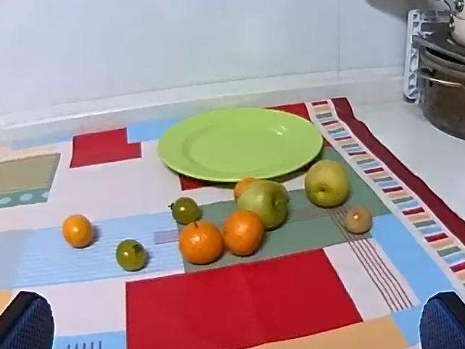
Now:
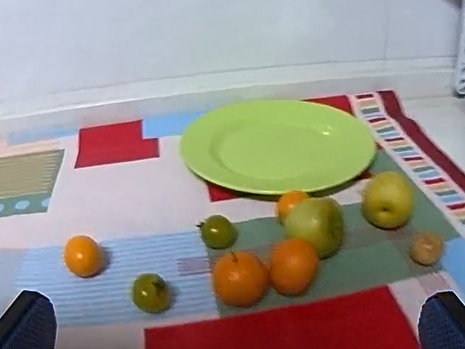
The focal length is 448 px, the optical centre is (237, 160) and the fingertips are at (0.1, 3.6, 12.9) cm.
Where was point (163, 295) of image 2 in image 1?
[140, 255]
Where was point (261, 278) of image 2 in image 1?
[217, 242]
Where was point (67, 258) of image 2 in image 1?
[64, 233]
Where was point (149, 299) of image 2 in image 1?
[129, 258]
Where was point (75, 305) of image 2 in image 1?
[70, 268]
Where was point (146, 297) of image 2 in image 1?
[127, 257]
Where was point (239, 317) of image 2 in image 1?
[200, 272]
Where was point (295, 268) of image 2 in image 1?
[243, 233]
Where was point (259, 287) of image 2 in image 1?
[215, 249]
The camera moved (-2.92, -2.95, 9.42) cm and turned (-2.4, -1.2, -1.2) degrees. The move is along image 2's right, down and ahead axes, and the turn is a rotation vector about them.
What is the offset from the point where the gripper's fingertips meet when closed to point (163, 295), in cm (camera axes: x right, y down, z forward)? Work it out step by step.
In image 1: (140, 255)
Lens distortion: small
Corrected for the turn = (140, 255) rotated by (2.4, 1.2, 1.2) degrees = (149, 233)
Disparity in y = 233 - 295 = -62 px
Pixels from centre = 233 - 160 = 73 px
Depth = (focal length · move down - pixels from centre · move ahead) / disparity = (448 · (-2.95) - 73 · 9.42) / (-62) = (-1321.6 - 687.66) / (-62) = -2009.26 / (-62) = 32.4 cm
Right of the camera ≈ -5.6 cm
Down from the camera ≈ 10.2 cm
Offset = (right, down, depth) - fingertips = (-5.6, 10.2, 32.4) - (0.1, 3.6, 12.9) = (-5.7, 6.6, 19.5) cm
Between the fingers? no
